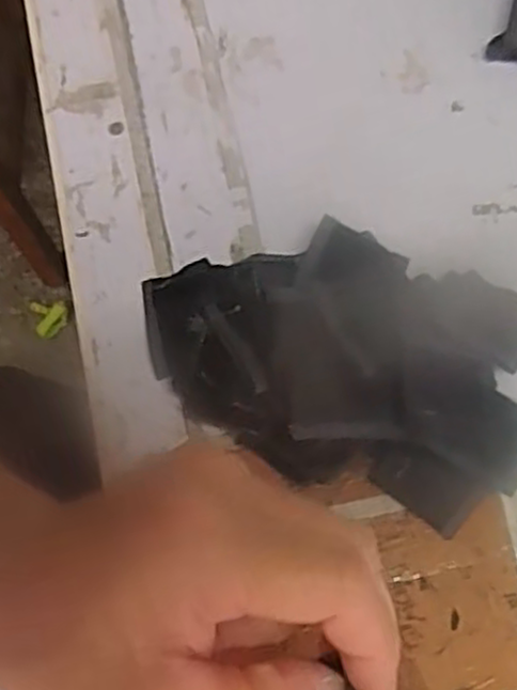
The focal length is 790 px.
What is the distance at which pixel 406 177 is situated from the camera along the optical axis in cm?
43.0

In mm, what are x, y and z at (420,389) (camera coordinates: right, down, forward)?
(75, 21, 361)

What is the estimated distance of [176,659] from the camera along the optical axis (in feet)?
0.576

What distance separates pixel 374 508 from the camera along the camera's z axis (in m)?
0.367

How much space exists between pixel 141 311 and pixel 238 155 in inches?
3.96

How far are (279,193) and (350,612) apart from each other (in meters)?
0.291

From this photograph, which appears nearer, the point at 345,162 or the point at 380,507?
the point at 380,507

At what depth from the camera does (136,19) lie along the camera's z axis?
0.466 meters

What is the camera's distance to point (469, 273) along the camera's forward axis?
0.411m

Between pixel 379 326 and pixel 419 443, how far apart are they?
5.8 cm

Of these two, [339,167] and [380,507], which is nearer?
[380,507]

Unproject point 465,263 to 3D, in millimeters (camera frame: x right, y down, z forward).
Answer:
(108, -41, 414)

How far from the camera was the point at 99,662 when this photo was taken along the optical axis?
0.571 feet

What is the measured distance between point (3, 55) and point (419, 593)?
42.79 inches

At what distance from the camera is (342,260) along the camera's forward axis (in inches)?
15.41

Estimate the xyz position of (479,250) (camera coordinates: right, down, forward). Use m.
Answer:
(0.116, -0.048, 0.418)

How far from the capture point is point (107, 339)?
1.335ft

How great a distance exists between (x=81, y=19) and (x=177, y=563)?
38.8 cm

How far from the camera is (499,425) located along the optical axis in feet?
1.176

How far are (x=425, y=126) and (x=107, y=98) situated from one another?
17.4 cm
